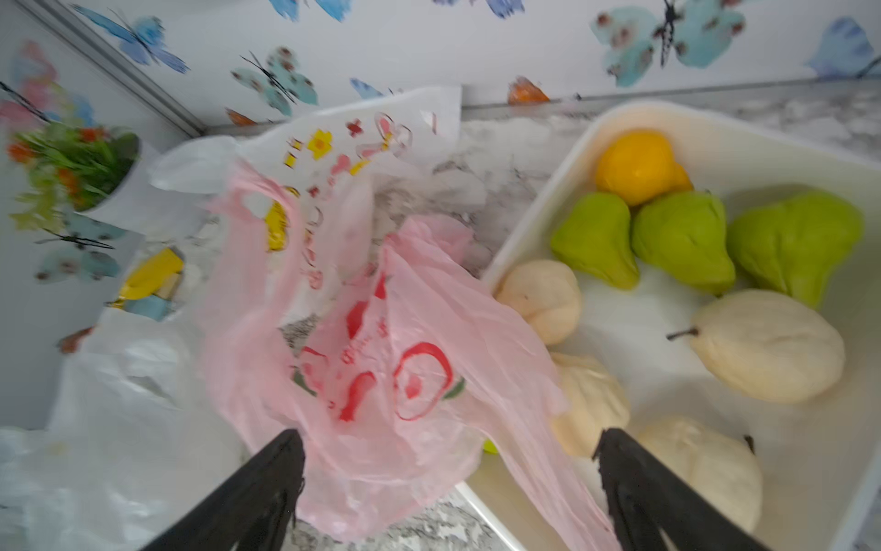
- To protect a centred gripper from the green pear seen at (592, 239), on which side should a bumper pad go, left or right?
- Right
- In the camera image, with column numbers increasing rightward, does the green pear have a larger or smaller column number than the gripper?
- Larger
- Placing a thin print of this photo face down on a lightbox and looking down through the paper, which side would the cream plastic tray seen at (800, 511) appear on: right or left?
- Left
